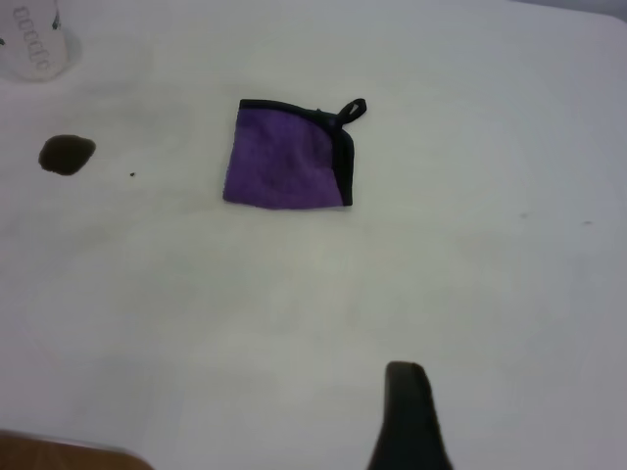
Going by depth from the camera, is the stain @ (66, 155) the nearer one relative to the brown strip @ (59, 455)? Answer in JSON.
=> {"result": false}
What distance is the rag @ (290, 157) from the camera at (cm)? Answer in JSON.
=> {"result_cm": 57.2}
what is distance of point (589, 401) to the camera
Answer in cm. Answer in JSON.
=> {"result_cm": 47.7}
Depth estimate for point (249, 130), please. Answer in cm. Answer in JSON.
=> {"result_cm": 58.5}
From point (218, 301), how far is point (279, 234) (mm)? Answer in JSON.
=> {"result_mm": 84}
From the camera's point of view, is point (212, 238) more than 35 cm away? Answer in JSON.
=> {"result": true}
